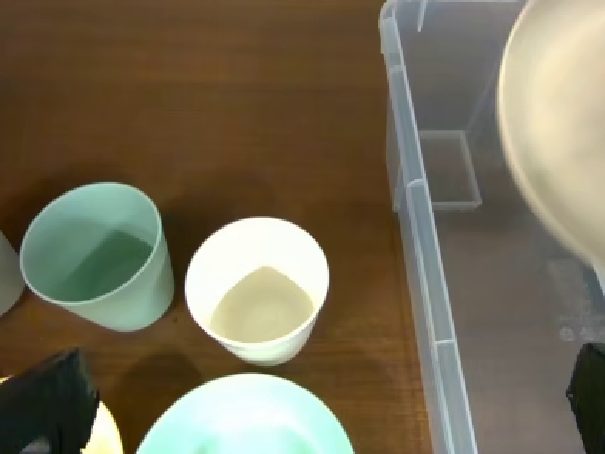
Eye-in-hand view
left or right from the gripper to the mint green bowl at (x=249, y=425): left
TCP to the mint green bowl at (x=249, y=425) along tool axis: 0.141 m
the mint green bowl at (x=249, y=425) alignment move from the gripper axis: 0.054 m to the left, 0.188 m down
